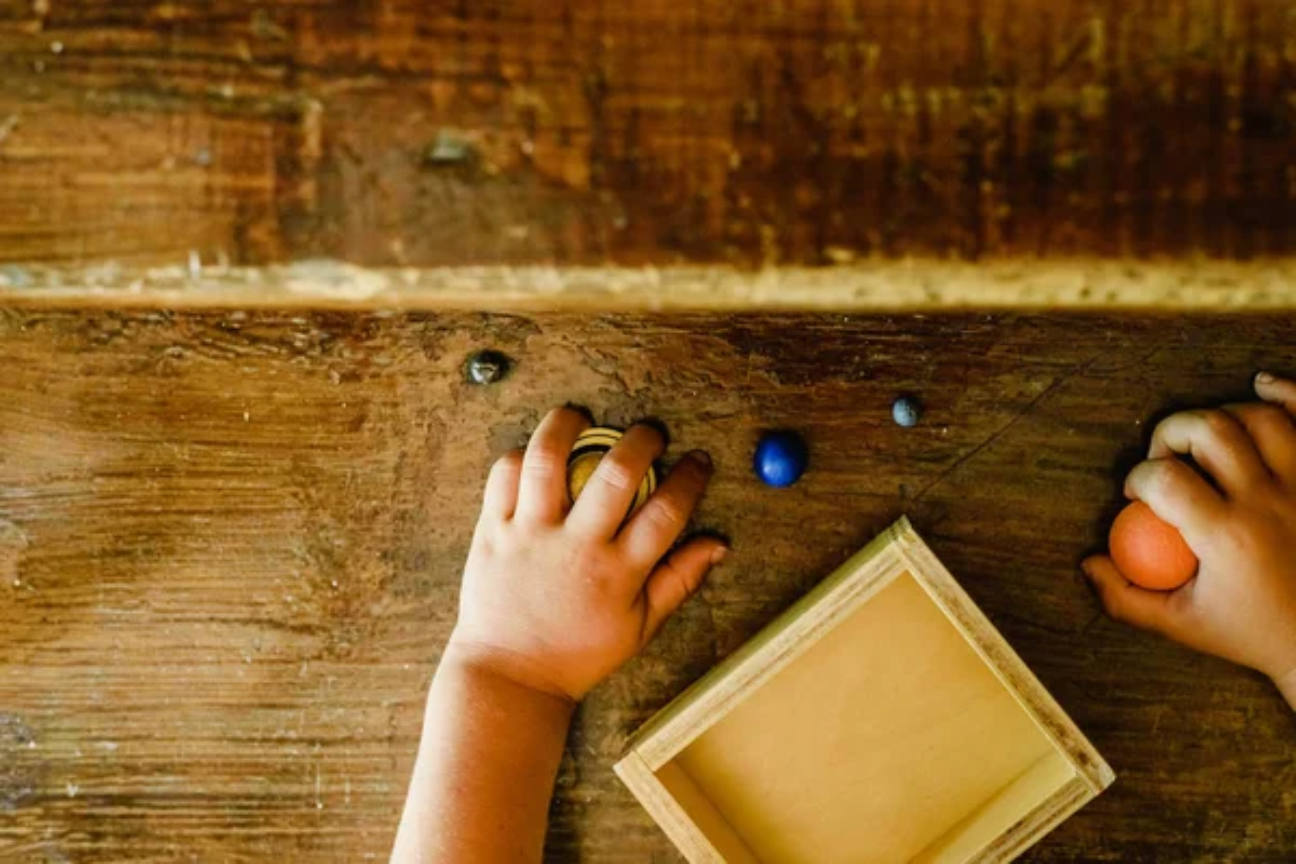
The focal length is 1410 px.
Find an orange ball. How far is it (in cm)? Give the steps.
Location: (1150, 549)
Opposite edges: (1117, 517), (1182, 584)
Size in pixels = sqrt((1182 - 1117)^2 + (584 - 517)^2) = 93 px
True size ≈ 3.4 cm
Depth = focal length * true size / size in pixels = 1410 * 3.4 / 93 = 51.5 cm
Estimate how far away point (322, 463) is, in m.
0.55
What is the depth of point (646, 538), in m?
0.52
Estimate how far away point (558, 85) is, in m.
0.35
